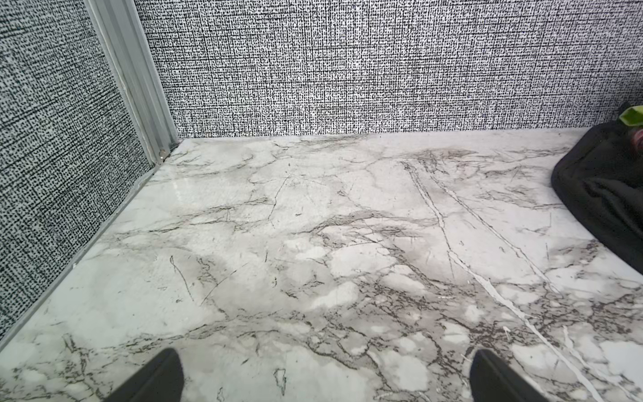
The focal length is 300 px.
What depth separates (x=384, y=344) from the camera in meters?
0.211

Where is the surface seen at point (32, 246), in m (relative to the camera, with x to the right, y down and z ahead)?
(-0.307, 0.044, 0.324)

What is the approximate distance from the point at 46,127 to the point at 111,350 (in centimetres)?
26.8

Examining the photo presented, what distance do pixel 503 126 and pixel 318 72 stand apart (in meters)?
0.314

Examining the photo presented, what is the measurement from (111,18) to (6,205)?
26.6 centimetres

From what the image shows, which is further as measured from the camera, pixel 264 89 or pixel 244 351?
pixel 264 89

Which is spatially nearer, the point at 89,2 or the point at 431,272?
the point at 431,272

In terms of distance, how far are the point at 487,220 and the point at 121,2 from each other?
53.4 cm

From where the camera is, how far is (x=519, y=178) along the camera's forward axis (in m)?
0.354

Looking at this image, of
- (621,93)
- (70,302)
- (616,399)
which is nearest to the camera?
(616,399)

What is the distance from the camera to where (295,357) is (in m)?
0.207

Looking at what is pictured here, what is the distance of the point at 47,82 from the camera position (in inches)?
13.48

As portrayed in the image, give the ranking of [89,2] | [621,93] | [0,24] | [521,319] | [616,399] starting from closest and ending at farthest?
[616,399]
[521,319]
[0,24]
[89,2]
[621,93]

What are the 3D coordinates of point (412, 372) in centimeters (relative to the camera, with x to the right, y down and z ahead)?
(5.9, 10.3, 19.6)

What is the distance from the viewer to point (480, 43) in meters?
0.442

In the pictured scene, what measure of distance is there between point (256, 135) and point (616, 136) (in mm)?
469

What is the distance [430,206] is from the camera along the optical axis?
1.053 ft

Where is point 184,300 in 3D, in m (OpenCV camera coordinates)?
(-0.110, 0.075, 0.247)

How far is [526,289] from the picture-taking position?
0.238 m

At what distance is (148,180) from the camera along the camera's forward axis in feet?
1.269

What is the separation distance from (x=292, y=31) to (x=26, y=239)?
404 mm

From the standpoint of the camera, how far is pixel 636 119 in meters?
0.346

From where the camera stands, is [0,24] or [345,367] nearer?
[345,367]
